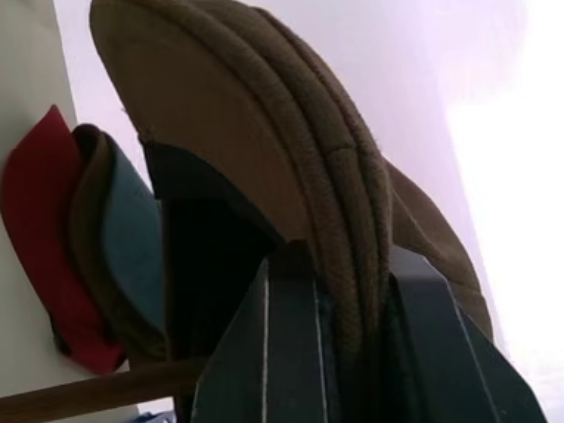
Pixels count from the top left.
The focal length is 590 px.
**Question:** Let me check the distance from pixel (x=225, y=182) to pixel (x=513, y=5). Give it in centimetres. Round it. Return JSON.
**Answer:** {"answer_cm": 75}

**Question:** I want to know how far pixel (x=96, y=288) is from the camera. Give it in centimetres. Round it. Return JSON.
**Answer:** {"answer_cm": 43}

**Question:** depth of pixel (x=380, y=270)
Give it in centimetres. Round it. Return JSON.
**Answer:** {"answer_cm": 7}

